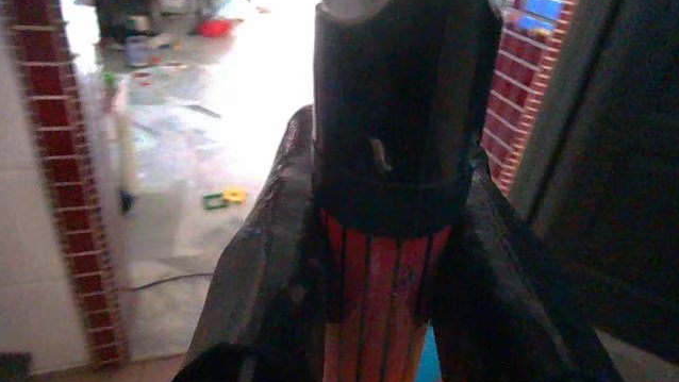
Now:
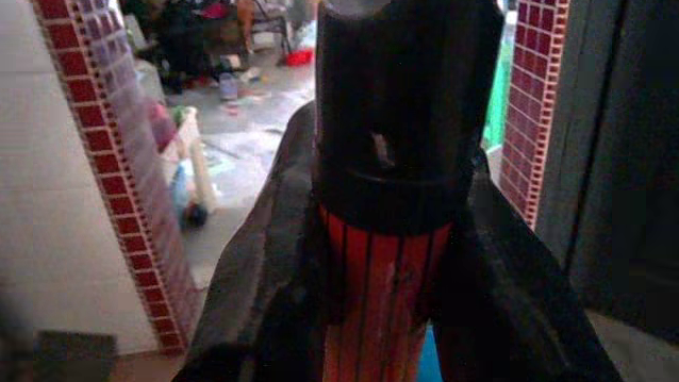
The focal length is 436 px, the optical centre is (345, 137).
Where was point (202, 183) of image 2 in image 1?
[128, 164]
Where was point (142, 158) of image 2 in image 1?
[97, 137]
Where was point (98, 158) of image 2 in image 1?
[48, 136]
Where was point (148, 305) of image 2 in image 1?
[87, 315]
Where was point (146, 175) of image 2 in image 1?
[99, 158]
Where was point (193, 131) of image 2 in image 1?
[124, 103]
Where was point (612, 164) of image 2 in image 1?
[579, 169]
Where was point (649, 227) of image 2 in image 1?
[601, 227]
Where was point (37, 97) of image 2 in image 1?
out of view
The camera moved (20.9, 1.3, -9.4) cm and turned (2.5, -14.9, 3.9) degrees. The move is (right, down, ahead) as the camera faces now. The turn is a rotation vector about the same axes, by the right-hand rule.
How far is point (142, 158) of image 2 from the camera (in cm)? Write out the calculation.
Match in image 1: (97, 137)
Lens distortion: small
With the camera's turn undone = (97, 137) rotated by (-2.5, 14.9, -3.9) degrees = (231, 167)
Parallax in x = 231 − 142 = 89 px
Pixels from centre = 231 − 345 = -114 px
Depth = (focal length × move right − pixels from centre × move ahead) / parallax = (436 × 20.9 − (-114) × (-9.4)) / 89 = (9112.4 − 1071.6) / 89 = 8040.8 / 89 = 90.3 cm
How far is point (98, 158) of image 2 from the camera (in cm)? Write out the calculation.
Match in image 1: (48, 136)
Lens distortion: small
With the camera's turn undone = (48, 136) rotated by (-2.5, 14.9, -3.9) degrees = (193, 168)
Parallax in x = 193 − 98 = 95 px
Pixels from centre = 193 − 345 = -152 px
Depth = (focal length × move right − pixels from centre × move ahead) / parallax = (436 × 20.9 − (-152) × (-9.4)) / 95 = (9112.4 − 1428.8) / 95 = 7683.6 / 95 = 80.9 cm
